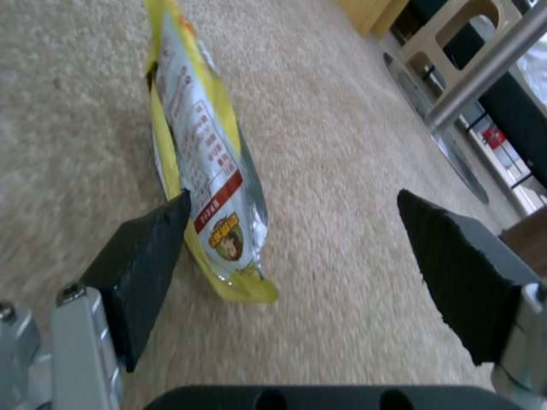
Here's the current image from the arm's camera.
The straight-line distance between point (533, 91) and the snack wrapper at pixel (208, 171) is 2048 millimeters.
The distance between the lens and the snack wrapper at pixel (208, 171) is 116 millimeters.
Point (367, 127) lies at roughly 440 millimeters from the camera.
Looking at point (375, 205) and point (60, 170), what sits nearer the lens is point (60, 170).
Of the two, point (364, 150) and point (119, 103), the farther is point (364, 150).
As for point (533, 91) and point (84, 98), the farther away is point (533, 91).
